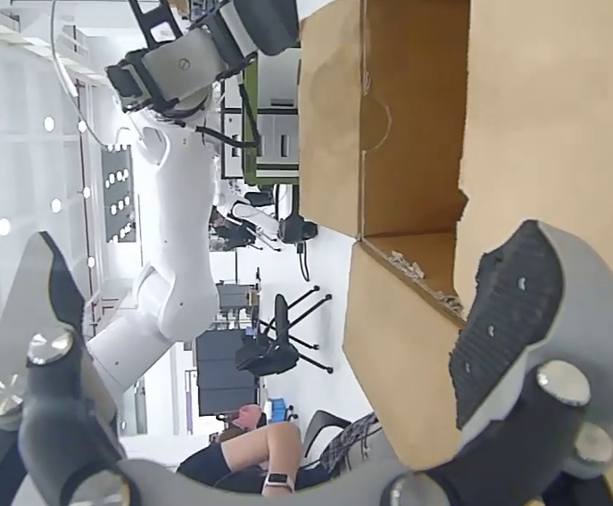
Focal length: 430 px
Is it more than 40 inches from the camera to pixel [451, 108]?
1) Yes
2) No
2
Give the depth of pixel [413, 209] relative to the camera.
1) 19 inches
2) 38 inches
1
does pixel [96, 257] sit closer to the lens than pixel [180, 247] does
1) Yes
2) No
2
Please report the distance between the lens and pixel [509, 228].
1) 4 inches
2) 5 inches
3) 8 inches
3
